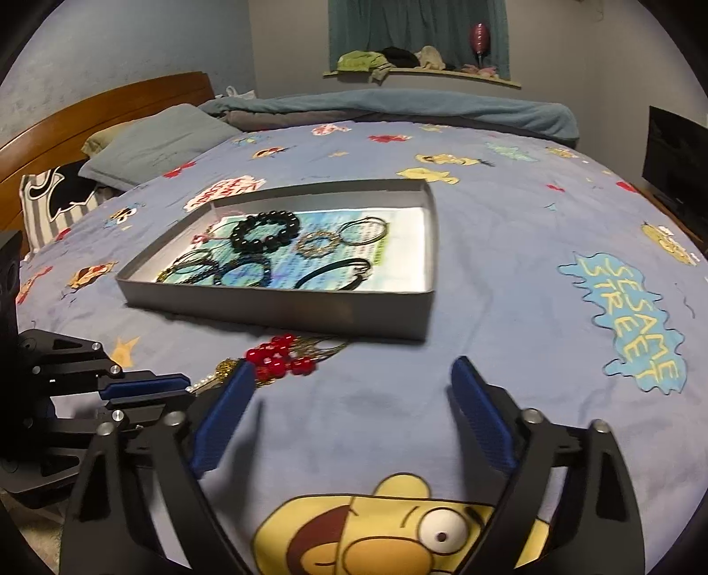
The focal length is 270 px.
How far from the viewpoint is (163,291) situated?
0.178m

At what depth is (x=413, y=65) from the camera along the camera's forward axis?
1.623 m

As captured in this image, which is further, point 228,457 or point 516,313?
point 516,313

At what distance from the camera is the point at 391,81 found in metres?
1.702

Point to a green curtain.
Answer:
(416, 26)

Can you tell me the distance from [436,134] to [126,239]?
33.13 inches

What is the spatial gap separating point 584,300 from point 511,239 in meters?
0.094

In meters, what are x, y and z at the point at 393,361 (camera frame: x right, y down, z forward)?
(0.023, 0.038, 0.142)

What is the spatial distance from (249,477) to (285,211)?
273mm

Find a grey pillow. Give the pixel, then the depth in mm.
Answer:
(159, 144), 743 mm

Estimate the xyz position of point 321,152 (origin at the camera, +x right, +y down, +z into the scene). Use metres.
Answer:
(-0.071, -0.328, 0.591)

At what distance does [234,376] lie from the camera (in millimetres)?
96

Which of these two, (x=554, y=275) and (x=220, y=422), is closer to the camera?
(x=220, y=422)

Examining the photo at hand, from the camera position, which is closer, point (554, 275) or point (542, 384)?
point (542, 384)

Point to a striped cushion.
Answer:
[58, 199]

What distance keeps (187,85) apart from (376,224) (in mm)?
1832

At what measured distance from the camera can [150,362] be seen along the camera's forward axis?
0.158 m

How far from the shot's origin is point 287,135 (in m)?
0.861

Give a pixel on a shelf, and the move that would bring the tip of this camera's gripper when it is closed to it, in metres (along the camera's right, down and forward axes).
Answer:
(424, 70), offset (0.579, -1.756, 1.436)

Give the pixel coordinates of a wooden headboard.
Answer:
[97,110]

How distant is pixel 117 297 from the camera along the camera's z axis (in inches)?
9.06

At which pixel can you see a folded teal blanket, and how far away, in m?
(398,105), 0.936 m

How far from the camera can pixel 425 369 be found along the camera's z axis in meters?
0.135
